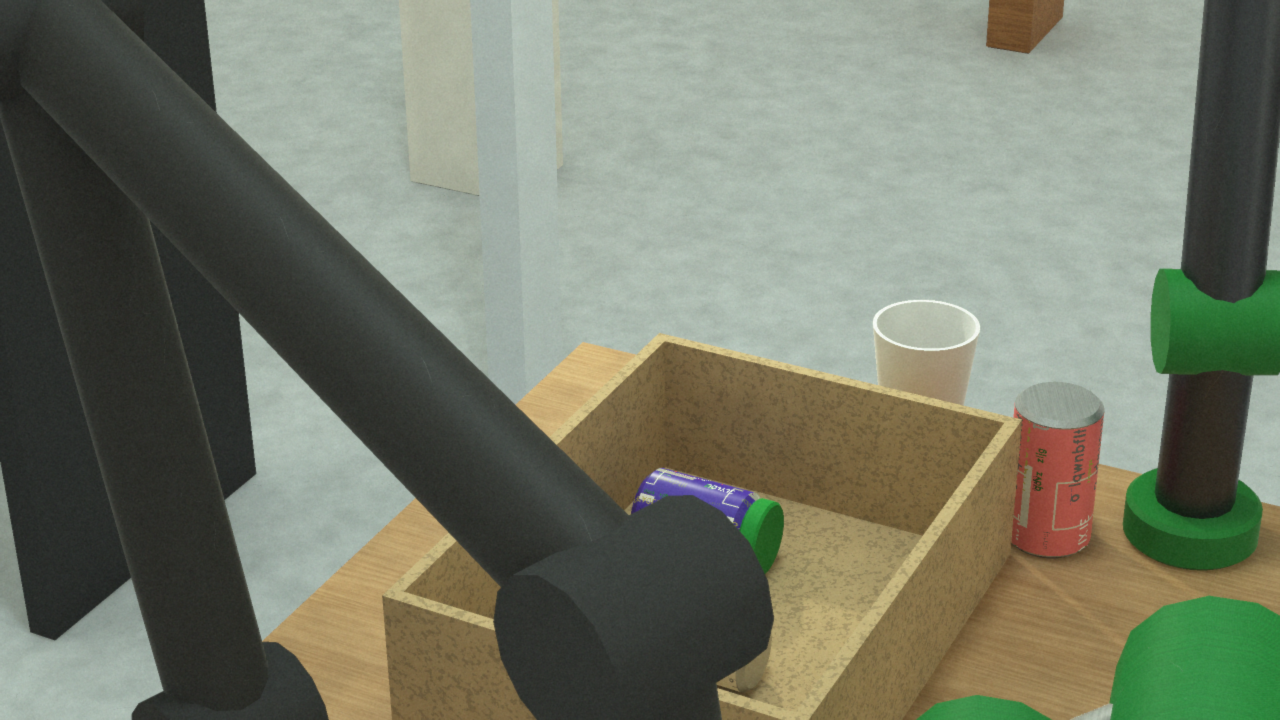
- Estimate the distance from the camera to the surface at (1127, 510).
- 1.70 m
- Estimate the distance that separates the cup at (926, 348) and the surface at (859, 673).
- 0.49 m
- how far away is the cup at (926, 348) from the camera in this shot
- 1.84 m
- is the camera less than 2 m away from the can at (1056, 468)
- yep
- Estimate, in the real 3D scene, the distance from the surface at (1127, 510) to the can at (1056, 468).
- 0.09 m
